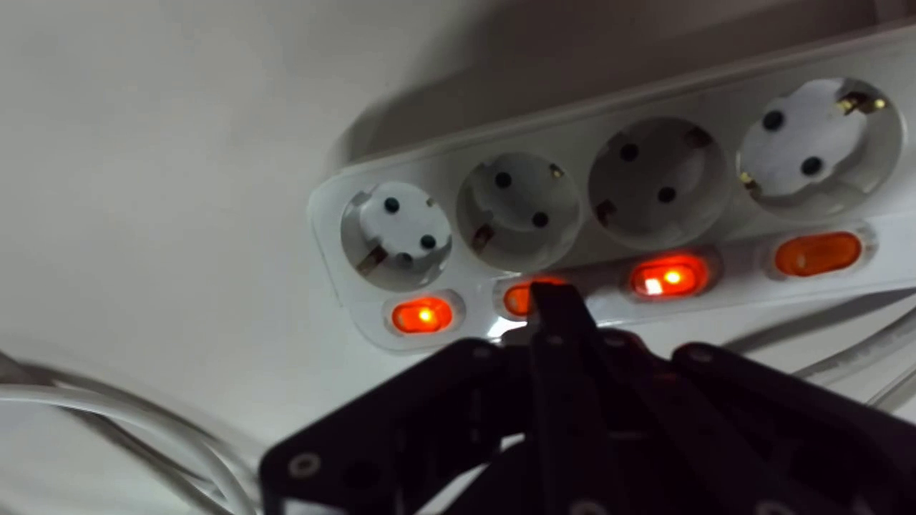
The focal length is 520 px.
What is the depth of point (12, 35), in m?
0.212
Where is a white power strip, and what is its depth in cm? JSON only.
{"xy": [634, 167], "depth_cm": 17.3}
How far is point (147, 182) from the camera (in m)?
0.228
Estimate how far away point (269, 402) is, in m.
0.261
